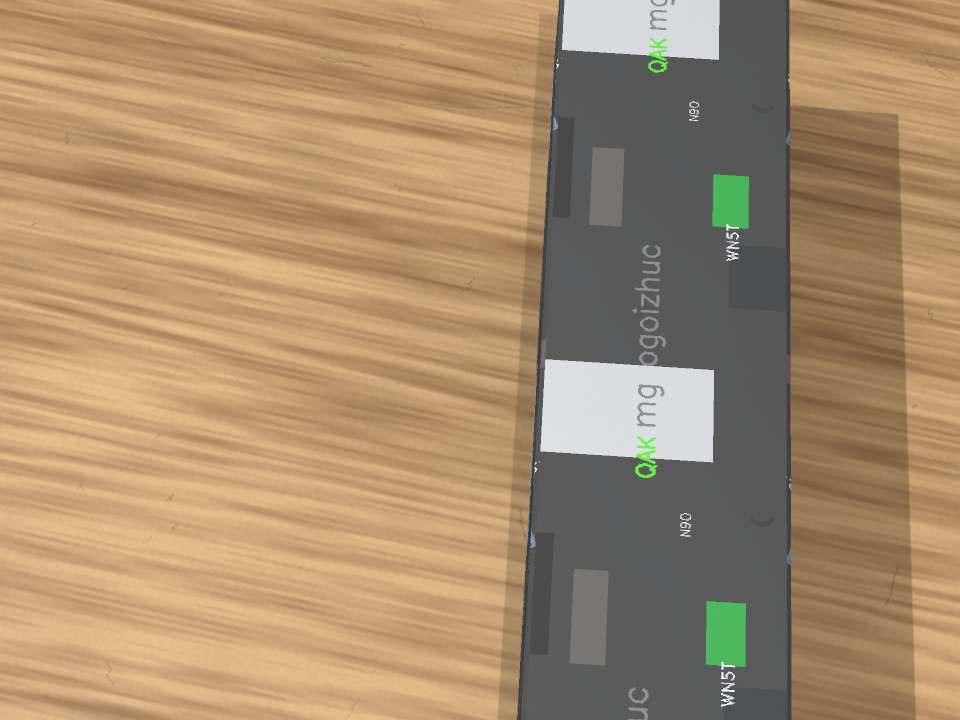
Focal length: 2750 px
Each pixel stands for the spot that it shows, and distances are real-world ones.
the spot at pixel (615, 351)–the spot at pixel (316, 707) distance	3.2 in
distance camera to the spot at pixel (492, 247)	20.7 in
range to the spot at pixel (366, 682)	18.8 in
